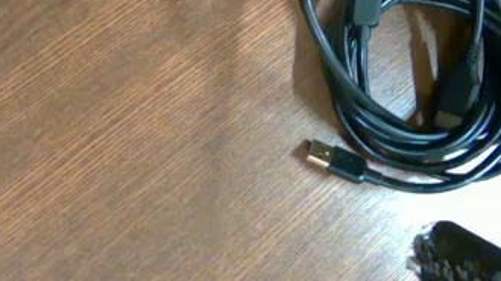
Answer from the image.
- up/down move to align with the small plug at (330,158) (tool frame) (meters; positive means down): 0.090
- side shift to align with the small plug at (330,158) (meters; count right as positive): 0.072
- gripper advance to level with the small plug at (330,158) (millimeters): 150
